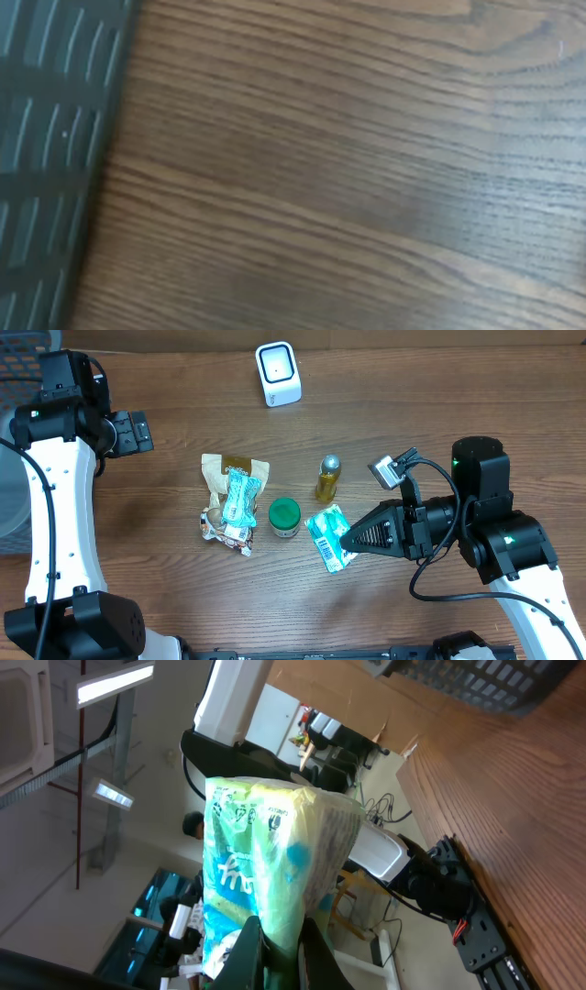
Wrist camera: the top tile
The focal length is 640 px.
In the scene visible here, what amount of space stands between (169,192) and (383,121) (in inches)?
4.49

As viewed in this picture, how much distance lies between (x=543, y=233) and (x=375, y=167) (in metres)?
0.088

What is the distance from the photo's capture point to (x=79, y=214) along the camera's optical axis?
304 millimetres

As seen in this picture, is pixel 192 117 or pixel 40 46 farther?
pixel 192 117

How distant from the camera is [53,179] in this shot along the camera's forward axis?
0.264 m

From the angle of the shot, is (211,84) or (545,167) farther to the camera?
(211,84)

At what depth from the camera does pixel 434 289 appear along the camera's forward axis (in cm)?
30.8

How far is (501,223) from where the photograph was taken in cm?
30.3

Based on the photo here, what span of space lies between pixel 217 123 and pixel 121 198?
6.2 centimetres

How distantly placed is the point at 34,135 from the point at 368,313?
17.4 centimetres

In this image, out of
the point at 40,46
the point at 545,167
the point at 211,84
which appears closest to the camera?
the point at 40,46

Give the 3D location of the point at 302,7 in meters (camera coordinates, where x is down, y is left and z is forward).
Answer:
(-0.079, -0.005, 0.318)

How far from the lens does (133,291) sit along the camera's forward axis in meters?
0.330

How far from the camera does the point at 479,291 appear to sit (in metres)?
0.305

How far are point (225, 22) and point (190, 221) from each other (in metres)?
0.102

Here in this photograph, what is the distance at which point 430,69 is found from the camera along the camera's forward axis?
0.308 meters

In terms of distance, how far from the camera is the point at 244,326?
0.322 m

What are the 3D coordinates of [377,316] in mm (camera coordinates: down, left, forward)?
(76, -43, 312)

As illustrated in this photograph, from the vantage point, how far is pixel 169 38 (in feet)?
1.074

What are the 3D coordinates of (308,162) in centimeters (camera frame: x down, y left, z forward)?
(-0.1, -0.8, 31.7)

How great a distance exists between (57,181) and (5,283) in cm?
4.8

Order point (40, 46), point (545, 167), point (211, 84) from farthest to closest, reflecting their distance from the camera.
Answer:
point (211, 84) → point (545, 167) → point (40, 46)
